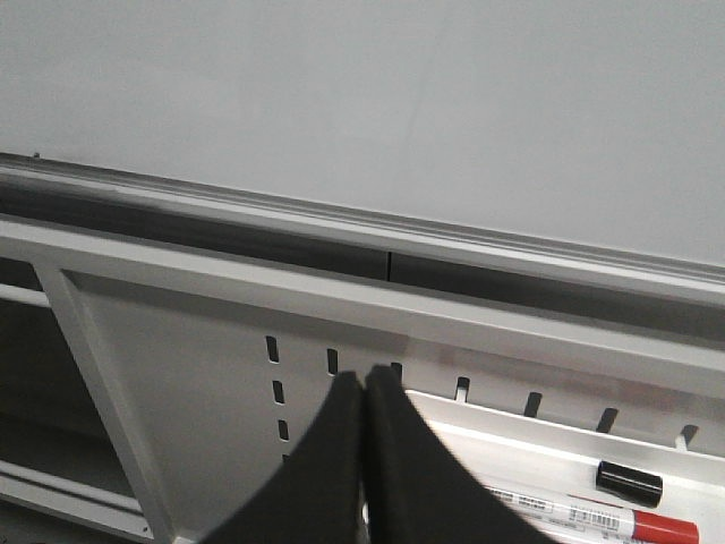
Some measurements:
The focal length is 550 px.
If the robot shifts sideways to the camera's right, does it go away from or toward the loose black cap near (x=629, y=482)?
toward
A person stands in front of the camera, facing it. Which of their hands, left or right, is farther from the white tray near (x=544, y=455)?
right
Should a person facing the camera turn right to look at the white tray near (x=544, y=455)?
no
